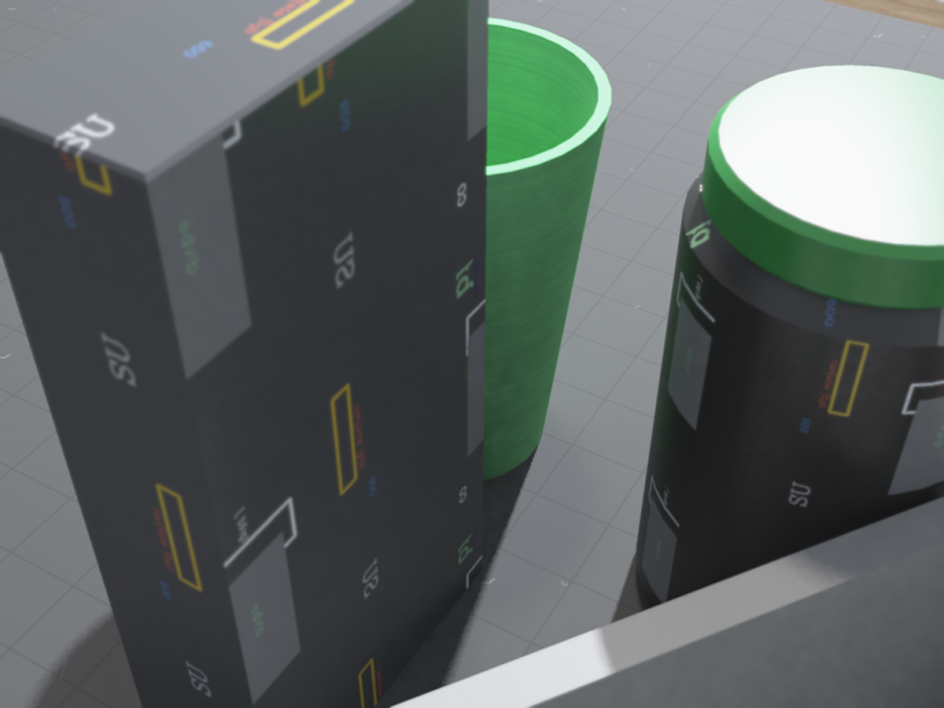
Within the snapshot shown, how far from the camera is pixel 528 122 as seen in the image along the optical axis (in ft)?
1.13

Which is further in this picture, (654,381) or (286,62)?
(654,381)

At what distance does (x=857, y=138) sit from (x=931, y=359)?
48mm

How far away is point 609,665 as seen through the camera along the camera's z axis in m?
0.23

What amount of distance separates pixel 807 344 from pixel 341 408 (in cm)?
9.0

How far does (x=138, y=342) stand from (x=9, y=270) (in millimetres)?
28

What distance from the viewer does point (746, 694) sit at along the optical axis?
0.26 meters

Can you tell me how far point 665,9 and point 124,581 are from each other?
43.4cm

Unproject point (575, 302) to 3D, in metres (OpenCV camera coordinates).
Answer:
(0.036, -0.018, 0.427)

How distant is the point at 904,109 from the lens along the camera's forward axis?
258mm

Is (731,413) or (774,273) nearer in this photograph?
(774,273)

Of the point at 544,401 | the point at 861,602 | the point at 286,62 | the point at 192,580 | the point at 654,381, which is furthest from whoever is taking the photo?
the point at 654,381

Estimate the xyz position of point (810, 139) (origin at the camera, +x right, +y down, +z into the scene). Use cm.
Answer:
(6.8, -4.3, 24.9)

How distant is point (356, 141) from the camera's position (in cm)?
20.8

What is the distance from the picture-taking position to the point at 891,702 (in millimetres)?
293

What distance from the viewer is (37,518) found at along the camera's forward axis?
0.35m

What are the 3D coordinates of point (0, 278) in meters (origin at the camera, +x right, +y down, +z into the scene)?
(-0.166, -0.026, 0.437)

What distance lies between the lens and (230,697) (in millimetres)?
254

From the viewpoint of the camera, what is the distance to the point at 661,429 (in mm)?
294

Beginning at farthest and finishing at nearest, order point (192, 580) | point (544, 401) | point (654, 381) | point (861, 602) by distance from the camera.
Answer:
point (654, 381) → point (544, 401) → point (861, 602) → point (192, 580)

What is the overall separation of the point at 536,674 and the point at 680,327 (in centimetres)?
8.3

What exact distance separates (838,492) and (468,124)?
10.8 centimetres

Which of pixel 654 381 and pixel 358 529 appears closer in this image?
pixel 358 529
